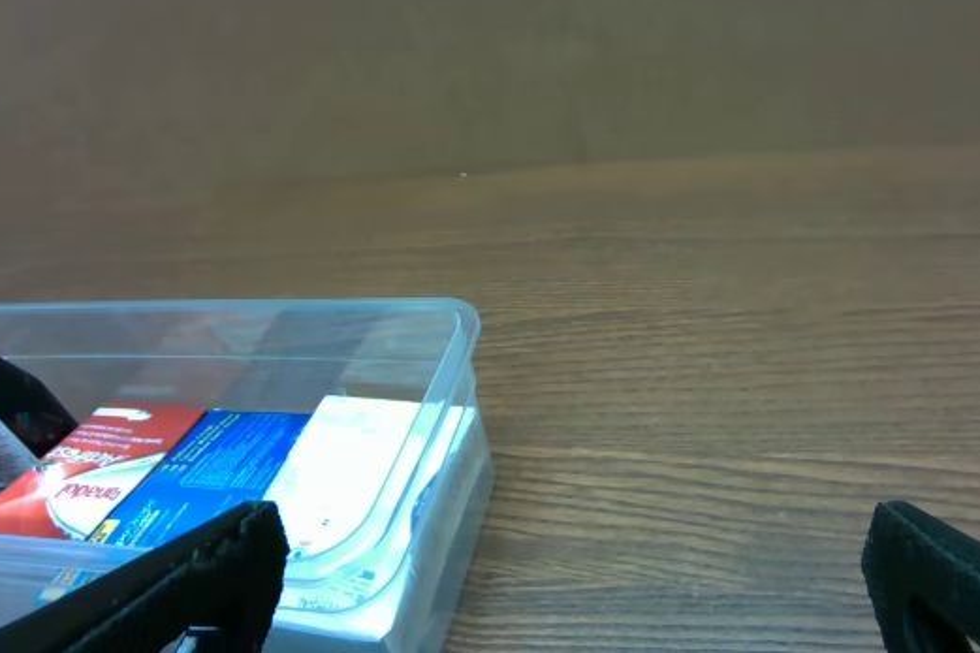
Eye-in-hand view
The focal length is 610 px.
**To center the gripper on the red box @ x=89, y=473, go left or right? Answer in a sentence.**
Relative to the gripper, the red box @ x=89, y=473 is on the left.

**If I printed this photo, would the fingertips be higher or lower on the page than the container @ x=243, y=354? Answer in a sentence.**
In the photo, the fingertips appear lower than the container @ x=243, y=354.

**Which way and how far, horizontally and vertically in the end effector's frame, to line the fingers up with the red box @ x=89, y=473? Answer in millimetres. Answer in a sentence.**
The alignment correction needed for the red box @ x=89, y=473 in the gripper's frame is 245 millimetres left and 132 millimetres down.

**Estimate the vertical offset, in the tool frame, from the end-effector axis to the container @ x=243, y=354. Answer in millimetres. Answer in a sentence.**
For the arm to point straight at the container @ x=243, y=354, its up/down shift in the gripper's own frame is 78 millimetres down.

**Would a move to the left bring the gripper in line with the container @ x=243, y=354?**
yes

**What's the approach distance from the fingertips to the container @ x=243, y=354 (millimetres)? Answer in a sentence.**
The gripper's remaining advance to be level with the container @ x=243, y=354 is 200 millimetres.

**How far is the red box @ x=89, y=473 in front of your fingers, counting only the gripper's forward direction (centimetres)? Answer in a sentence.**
Counting only the direction the gripper points, the red box @ x=89, y=473 is ahead of the jaw tips by 17.3 centimetres.

